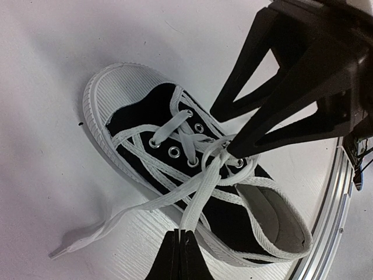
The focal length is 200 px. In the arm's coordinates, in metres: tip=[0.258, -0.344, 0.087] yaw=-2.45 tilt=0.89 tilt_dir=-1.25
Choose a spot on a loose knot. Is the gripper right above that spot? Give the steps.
Loose knot: at (217, 153)
Where the gripper would land: (144, 224)
Offset right in the picture: about 0.029 m
Offset up in the picture: about 0.051 m
Picture right, in the arm's axes = (cos(yaw), sin(yaw)) = (cos(-2.45), sin(-2.45)) = (-0.770, -0.638)
Picture up, in the arm's axes = (-sin(yaw), cos(yaw)) = (0.638, -0.770)
Move = offset right * picture right + offset up * picture up = 0.029 * (-0.770, -0.638) + 0.051 * (0.638, -0.770) = (0.010, -0.058) m
Goal = tip + move = (0.258, -0.344) + (0.010, -0.058) = (0.268, -0.402) m
Length of the move = sqrt(0.010^2 + (-0.058)^2) = 0.059 m
Lined up (within 0.02 m)? 0.059 >= 0.02, so no
